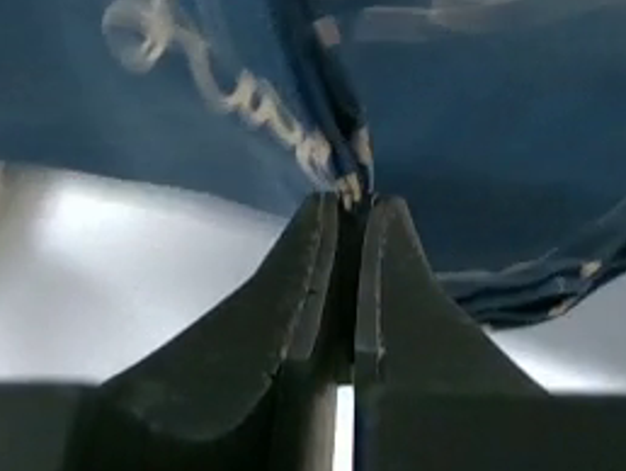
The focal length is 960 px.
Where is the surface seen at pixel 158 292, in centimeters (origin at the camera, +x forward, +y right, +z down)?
(50.9, -7.9, 2.8)

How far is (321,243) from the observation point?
121 mm

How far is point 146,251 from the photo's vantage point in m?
0.522

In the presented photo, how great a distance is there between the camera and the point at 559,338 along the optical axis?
1.297 feet

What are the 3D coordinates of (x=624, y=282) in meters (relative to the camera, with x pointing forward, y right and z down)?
(0.388, 0.128, 0.019)

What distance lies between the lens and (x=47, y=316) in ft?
1.783

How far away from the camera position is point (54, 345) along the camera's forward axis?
0.533 m

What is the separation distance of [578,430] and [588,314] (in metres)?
0.374

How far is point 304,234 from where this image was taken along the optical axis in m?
0.125

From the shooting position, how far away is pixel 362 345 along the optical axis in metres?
0.090

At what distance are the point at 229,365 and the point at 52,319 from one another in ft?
1.557

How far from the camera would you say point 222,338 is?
0.093 m
